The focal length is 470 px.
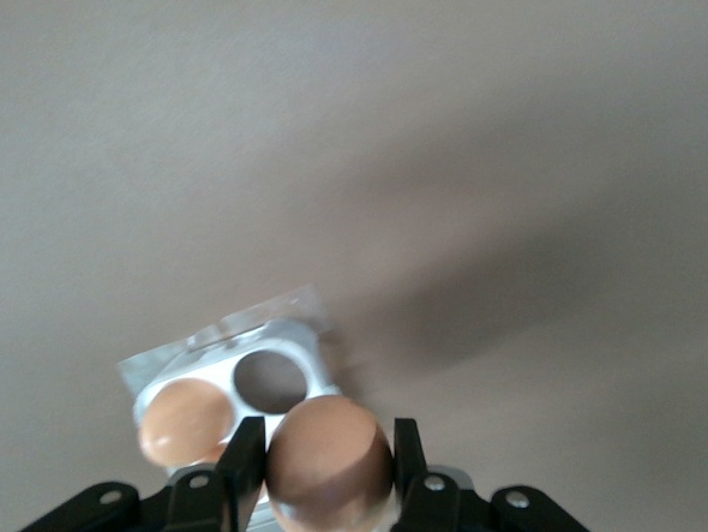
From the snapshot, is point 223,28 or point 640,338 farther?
point 640,338

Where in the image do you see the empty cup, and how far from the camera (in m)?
(273,382), 0.270 m

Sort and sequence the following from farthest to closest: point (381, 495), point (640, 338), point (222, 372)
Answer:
1. point (640, 338)
2. point (222, 372)
3. point (381, 495)

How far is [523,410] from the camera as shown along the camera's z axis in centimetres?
28.3

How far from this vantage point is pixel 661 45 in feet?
0.734

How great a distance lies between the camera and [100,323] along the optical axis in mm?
275

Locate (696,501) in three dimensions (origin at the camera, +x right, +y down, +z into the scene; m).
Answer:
(0.227, 0.156, 0.298)

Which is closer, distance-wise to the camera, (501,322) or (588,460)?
(501,322)

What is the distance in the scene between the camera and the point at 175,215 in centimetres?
25.6

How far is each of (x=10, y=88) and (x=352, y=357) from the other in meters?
0.230

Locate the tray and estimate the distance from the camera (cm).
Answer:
[233, 371], 24.9 cm

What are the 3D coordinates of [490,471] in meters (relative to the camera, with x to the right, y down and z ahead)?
(0.089, 0.133, 0.296)

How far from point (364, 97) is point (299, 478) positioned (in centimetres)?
17.8

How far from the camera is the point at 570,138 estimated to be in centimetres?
23.7

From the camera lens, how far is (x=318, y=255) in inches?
10.22

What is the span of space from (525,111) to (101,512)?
23.6 cm

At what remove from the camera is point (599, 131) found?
9.29 inches

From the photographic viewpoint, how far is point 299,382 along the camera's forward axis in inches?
10.61

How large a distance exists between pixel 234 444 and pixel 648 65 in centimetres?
25.3

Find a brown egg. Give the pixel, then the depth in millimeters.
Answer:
(329,471), 149 millimeters
